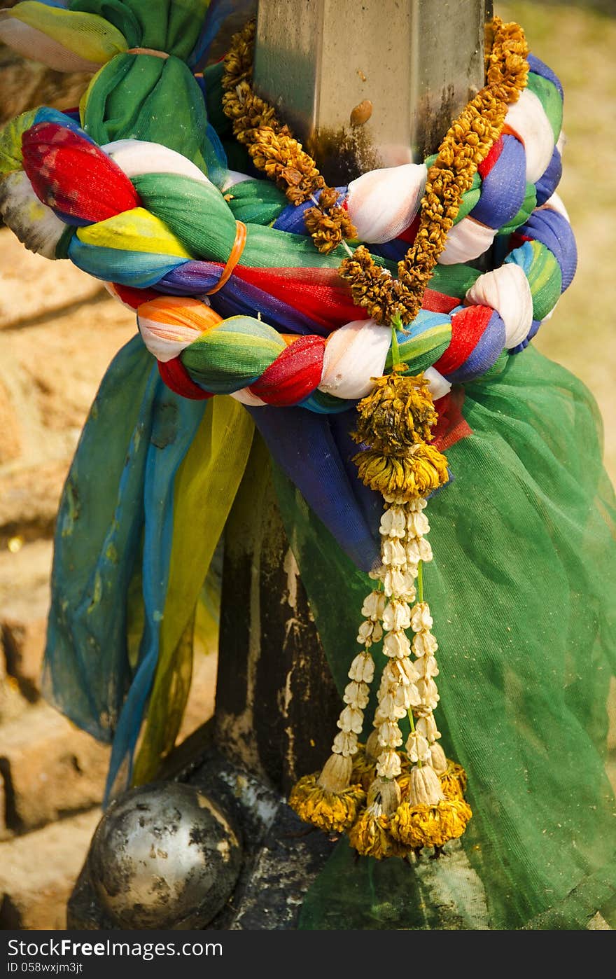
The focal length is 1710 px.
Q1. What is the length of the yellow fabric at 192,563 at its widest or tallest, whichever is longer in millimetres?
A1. Around 198 millimetres

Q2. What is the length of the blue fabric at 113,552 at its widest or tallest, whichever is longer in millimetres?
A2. Around 240 millimetres

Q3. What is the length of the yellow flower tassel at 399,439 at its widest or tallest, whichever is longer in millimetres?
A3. Around 58 millimetres

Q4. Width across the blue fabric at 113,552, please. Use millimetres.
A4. Around 62 millimetres

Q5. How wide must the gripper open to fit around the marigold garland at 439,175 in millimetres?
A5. Around 153 millimetres

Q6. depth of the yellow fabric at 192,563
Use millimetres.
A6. Around 876 millimetres

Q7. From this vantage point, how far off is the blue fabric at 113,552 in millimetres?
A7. Around 903 millimetres

